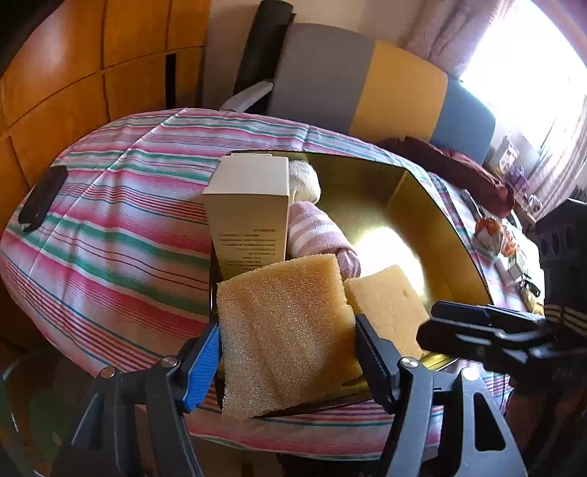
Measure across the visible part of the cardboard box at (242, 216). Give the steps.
Physical size ≈ 5.1 cm
Edges: (207, 216), (287, 216)
Apparent size = 287 - 207 = 80 px
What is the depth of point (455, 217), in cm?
35.6
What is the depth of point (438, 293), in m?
0.224
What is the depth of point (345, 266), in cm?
18.0
